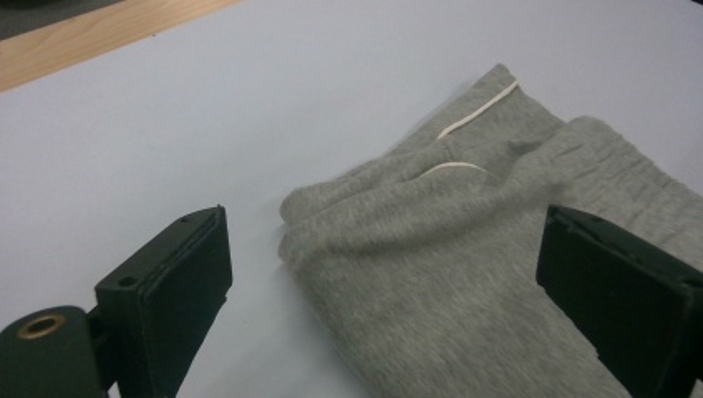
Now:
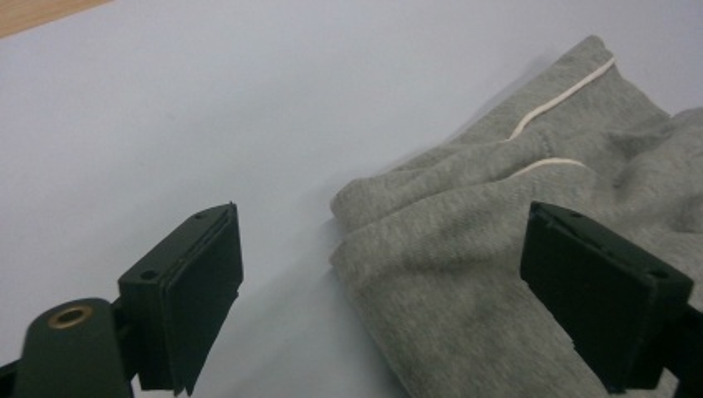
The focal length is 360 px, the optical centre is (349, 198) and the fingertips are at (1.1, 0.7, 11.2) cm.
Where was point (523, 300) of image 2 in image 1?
[426, 274]
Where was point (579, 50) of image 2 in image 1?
[489, 76]
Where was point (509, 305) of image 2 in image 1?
[416, 278]
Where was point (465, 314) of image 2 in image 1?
[380, 287]
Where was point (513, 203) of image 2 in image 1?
[414, 197]
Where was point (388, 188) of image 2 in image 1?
[322, 193]
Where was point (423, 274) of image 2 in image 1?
[346, 256]
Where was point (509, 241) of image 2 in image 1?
[410, 227]
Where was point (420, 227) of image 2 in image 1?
[341, 220]
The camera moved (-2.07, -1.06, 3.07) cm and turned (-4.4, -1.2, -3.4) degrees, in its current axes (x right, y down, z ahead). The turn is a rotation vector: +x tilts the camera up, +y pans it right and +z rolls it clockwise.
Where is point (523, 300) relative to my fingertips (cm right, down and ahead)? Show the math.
Same point in image 1: (426, 274)
Lens distortion: small
With the camera's turn undone = (426, 274) rotated by (4.4, 1.2, 3.4) degrees = (429, 250)
Parallax in x = 429 − 523 = -94 px
Pixels from centre = 429 − 349 = 80 px
Depth = (focal length × move right − pixels from centre × move ahead) ÷ parallax = (360 × (-2.07) − 80 × 3.07) ÷ (-94) = (-745.2 − 245.6) ÷ (-94) = -990.8 ÷ (-94) = 10.5 cm
Right of the camera = (x − centre x) × depth ÷ focal length = (523 − 349) × 10.5 ÷ 360 = 5.1 cm
Down from the camera = (y − centre y) × depth ÷ focal length = (300 − 198) × 10.5 ÷ 360 = 3.0 cm
From the fingertips = (right, down, depth) − fingertips = (5.1, 3.0, 10.5) − (1.1, 0.7, 11.2) = (4.0, 2.3, -0.7) cm
Would the fingertips close on that exact spot? no
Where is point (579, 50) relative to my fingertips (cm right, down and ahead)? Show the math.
Same point in image 1: (489, 76)
Lens distortion: small
With the camera's turn undone = (489, 76) rotated by (4.4, 1.2, 3.4) degrees = (510, 52)
Parallax in x = 510 − 579 = -69 px
Pixels from centre = 510 − 349 = 161 px
Depth = (focal length × move right − pixels from centre × move ahead) ÷ parallax = (360 × (-2.07) − 161 × 3.07) ÷ (-69) = (-745.2 − 494.27) ÷ (-69) = -1239.47 ÷ (-69) = 18.0 cm
Right of the camera = (x − centre x) × depth ÷ focal length = (579 − 349) × 18.0 ÷ 360 = 11.5 cm
Down from the camera = (y − centre y) × depth ÷ focal length = (50 − 198) × 18.0 ÷ 360 = -7.4 cm
From the fingertips = (right, down, depth) − fingertips = (11.5, -7.4, 18.0) − (1.1, 0.7, 11.2) = (10.4, -8.1, 6.8) cm
Would the fingertips close on that exact spot? no
